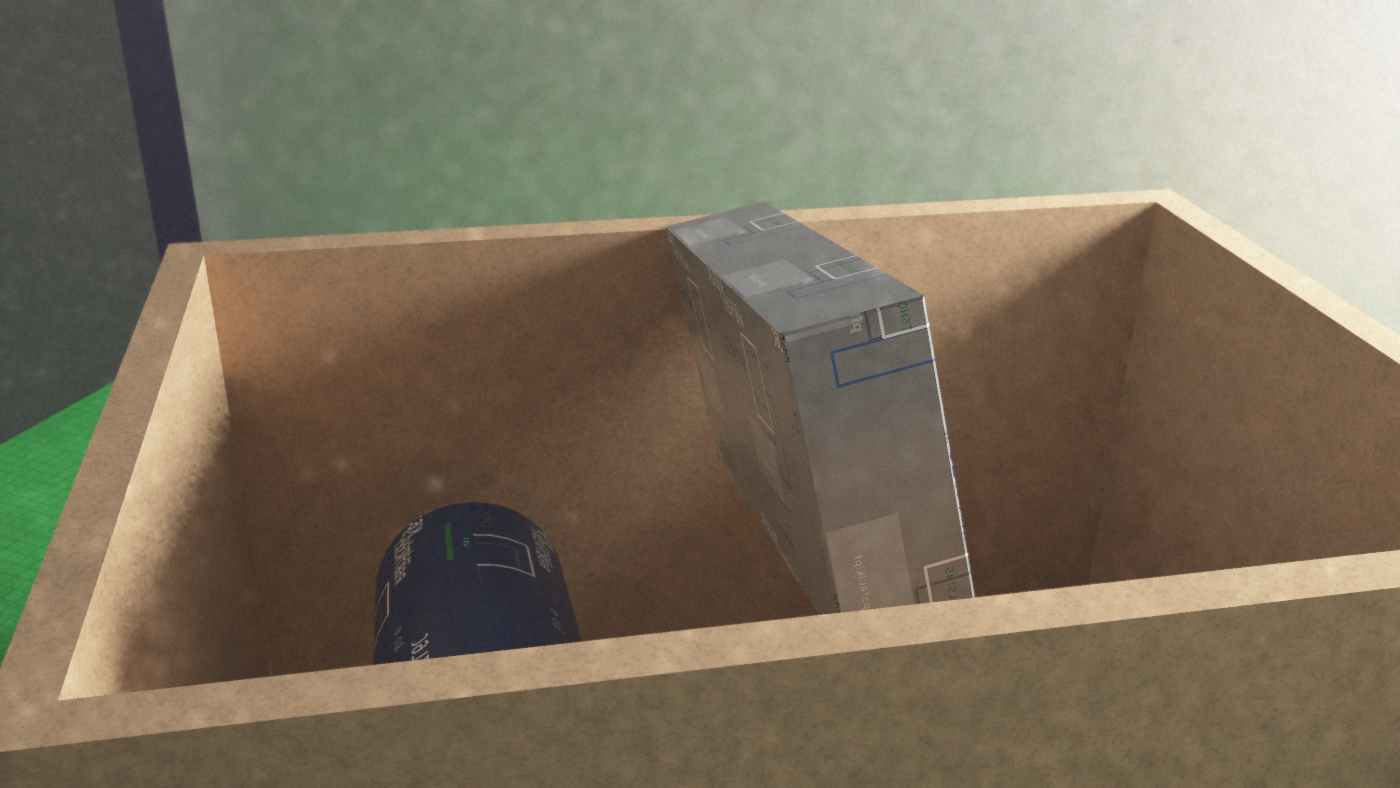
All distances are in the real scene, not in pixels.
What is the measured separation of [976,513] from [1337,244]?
0.237 meters

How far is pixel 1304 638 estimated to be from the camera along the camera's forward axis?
300 millimetres

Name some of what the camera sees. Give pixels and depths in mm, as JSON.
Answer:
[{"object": "box", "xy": [824, 408], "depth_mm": 339}]

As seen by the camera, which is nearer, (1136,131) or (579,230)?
(579,230)

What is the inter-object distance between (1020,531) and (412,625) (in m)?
0.293

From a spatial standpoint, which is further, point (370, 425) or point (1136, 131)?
point (1136, 131)

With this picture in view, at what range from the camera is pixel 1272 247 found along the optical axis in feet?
2.179

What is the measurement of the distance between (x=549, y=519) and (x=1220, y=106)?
0.377 meters

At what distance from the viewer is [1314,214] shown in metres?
0.650

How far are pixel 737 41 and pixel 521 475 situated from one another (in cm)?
31.1

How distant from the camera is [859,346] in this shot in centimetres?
33.7

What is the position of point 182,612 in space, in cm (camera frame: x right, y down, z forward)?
(-14.5, 6.1, 37.9)

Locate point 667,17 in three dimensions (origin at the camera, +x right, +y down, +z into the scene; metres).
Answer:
(-0.018, -0.205, 0.735)

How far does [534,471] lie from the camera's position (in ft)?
1.725

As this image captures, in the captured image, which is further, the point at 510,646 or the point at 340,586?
the point at 340,586

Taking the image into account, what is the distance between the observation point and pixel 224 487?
0.466 metres

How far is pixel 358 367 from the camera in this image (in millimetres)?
491

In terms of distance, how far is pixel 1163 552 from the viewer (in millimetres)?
542
